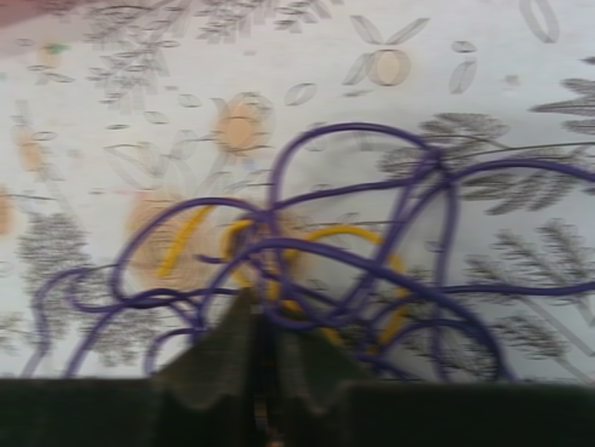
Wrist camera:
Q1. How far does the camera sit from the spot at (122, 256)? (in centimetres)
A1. 17.7 centimetres.

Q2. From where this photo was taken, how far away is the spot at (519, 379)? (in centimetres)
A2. 12.6 centimetres.

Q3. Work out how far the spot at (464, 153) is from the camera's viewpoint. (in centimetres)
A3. 12.1 centimetres.

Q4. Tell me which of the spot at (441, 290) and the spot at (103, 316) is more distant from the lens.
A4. The spot at (103, 316).

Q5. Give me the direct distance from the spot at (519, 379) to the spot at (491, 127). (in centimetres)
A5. 6.5 centimetres.

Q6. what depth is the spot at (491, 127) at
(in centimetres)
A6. 11.8 centimetres.

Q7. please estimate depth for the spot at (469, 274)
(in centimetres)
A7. 12.6 centimetres.

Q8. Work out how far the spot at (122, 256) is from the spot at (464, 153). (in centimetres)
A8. 12.5 centimetres.

